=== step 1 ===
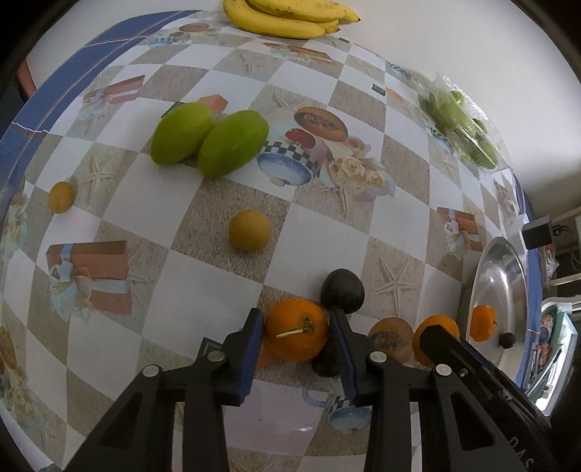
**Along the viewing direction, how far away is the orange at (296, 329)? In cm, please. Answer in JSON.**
{"value_cm": 11.1}

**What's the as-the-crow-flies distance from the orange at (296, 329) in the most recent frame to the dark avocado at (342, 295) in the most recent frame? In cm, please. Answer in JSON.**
{"value_cm": 3.8}

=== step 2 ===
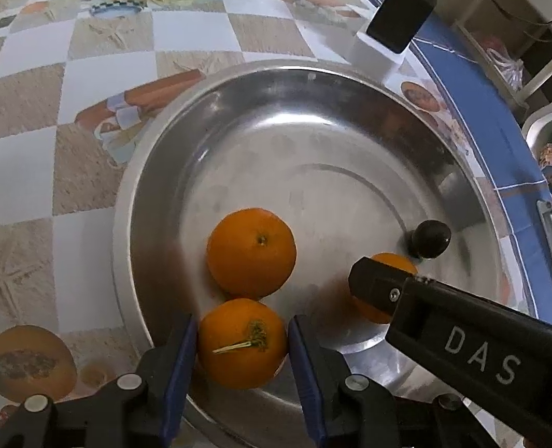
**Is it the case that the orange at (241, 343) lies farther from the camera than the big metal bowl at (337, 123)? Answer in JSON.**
{"value": false}

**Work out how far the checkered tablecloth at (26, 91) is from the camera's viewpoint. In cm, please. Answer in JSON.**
{"value_cm": 15.4}

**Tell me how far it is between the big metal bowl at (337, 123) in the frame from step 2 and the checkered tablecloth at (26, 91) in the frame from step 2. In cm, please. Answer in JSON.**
{"value_cm": 22.0}

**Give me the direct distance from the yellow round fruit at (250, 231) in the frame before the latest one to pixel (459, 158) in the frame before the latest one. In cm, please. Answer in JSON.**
{"value_cm": 32.4}

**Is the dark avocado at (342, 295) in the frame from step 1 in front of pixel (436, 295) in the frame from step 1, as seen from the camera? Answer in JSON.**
{"value": true}

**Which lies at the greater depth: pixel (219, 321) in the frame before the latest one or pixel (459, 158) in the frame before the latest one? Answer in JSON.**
{"value": "pixel (459, 158) in the frame before the latest one"}

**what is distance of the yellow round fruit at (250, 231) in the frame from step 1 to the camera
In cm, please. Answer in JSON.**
{"value_cm": 12.6}

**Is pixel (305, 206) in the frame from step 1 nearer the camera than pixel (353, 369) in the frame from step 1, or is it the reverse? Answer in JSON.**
{"value": "pixel (353, 369) in the frame from step 1"}

